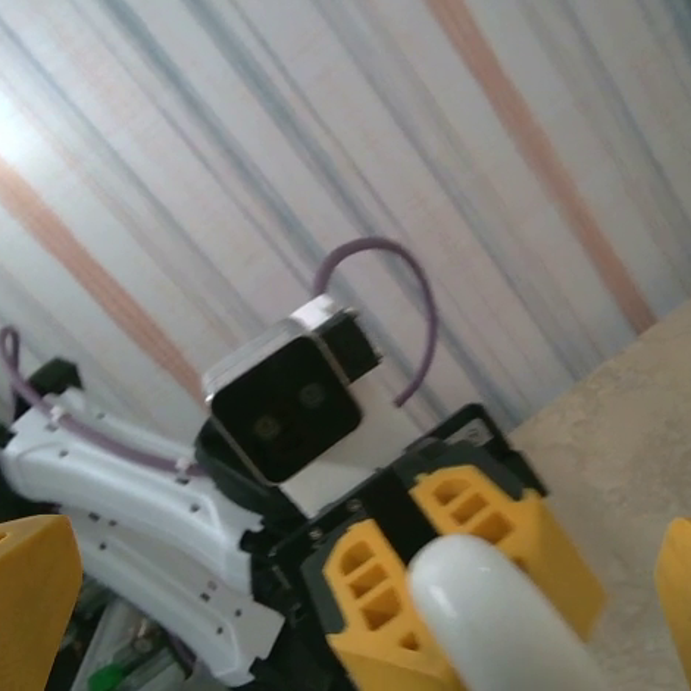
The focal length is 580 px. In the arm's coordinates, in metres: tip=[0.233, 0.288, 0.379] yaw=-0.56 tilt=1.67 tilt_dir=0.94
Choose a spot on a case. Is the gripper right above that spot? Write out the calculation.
Case: at (490, 618)
Going straight down, the gripper lands at: (487, 680)
Gap right in the image ≈ 0.005 m
Gap up in the image ≈ 0.008 m
Image right, in the arm's axes = (cos(yaw), sin(yaw)) = (cos(-0.56), sin(-0.56)) = (0.847, -0.531)
Image up, in the arm's axes = (-sin(yaw), cos(yaw)) = (0.531, 0.847)
Move = gap right × image right + gap up × image up = 0.005 × (0.847, -0.531) + 0.008 × (0.531, 0.847) = (0.008, 0.004) m
Goal = tip + move = (0.233, 0.288) + (0.008, 0.004) = (0.241, 0.292) m
Length of the move = √(0.008² + 0.004²) = 0.009 m
Lined up (within 0.02 m)? 0.009 < 0.02, so yes
